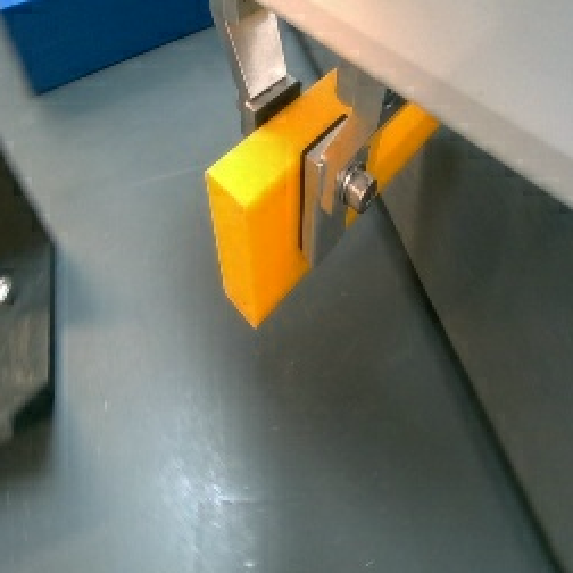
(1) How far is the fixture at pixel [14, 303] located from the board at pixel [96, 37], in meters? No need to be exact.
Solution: Roughly 0.18m.
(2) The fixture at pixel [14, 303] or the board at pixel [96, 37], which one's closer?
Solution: the fixture
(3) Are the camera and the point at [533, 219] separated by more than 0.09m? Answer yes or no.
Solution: Yes.
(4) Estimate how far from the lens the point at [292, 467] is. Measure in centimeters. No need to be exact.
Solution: 17cm, roughly.
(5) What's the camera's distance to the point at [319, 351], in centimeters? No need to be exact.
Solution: I'd estimate 20cm.
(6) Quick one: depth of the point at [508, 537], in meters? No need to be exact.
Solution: Its depth is about 0.16m.
